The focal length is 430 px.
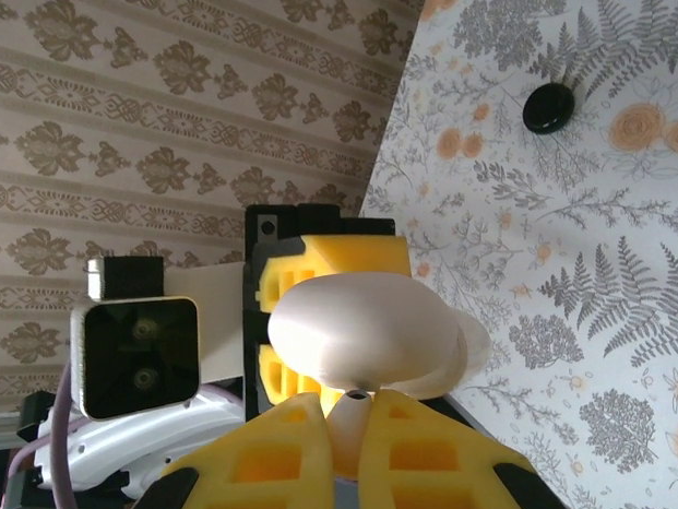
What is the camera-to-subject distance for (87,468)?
32.7 cm

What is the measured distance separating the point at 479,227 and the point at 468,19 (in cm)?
26.9

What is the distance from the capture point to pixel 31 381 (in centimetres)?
63.2

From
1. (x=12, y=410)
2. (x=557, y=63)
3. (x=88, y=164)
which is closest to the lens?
(x=557, y=63)

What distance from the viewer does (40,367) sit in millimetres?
630

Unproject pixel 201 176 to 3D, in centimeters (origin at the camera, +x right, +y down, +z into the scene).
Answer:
(-20.5, -11.6, 63.3)

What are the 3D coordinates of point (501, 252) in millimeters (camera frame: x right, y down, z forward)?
(174, -2, 456)

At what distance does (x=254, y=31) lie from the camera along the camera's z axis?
0.590 m

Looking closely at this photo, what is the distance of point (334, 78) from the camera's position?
66.8 cm

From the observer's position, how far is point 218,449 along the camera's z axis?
0.068 metres

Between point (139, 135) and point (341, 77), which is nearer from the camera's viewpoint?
point (139, 135)

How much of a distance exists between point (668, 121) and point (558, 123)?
87 mm

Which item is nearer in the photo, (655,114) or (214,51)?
(655,114)

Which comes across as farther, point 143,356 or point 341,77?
point 341,77

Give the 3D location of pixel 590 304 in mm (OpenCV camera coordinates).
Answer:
(221, 44, 372)

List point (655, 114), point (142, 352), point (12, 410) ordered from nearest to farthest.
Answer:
point (142, 352)
point (655, 114)
point (12, 410)

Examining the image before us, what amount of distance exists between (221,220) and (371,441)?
0.639 m

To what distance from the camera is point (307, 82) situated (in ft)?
2.135

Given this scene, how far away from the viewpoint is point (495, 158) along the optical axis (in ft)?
1.558

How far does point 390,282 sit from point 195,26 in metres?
0.577

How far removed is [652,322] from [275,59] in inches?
21.93

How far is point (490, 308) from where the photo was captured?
0.460 m

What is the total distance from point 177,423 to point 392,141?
1.570ft
